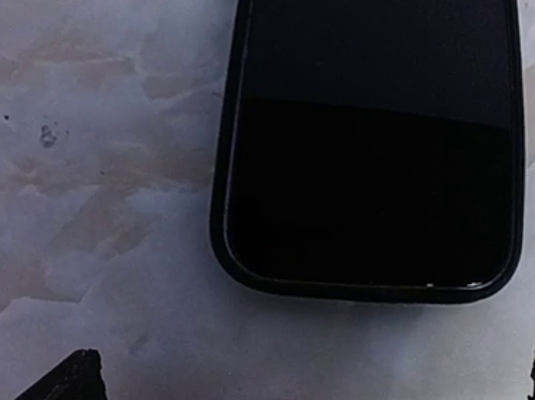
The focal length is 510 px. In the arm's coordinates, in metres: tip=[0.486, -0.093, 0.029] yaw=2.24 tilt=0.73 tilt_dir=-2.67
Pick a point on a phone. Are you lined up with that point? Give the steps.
Phone: at (370, 158)
Going straight down, the gripper lands at: (304, 362)
Offset right in the picture ≈ 0.015 m
Offset up in the picture ≈ 0.048 m
Picture right, in the arm's axes = (cos(yaw), sin(yaw)) = (cos(2.24), sin(2.24)) = (-0.620, 0.784)
Picture up, in the arm's axes = (-sin(yaw), cos(yaw)) = (-0.784, -0.620)
Move = offset right · picture right + offset up · picture up = 0.015 · (-0.620, 0.784) + 0.048 · (-0.784, -0.620) = (-0.047, -0.018) m
New position = tip + move = (0.486, -0.093) + (-0.047, -0.018) = (0.439, -0.111) m
Distance to move = √((-0.047)² + (-0.018)²) = 0.050 m
Lined up (within 0.02 m)? 0.050 ≥ 0.02, so no
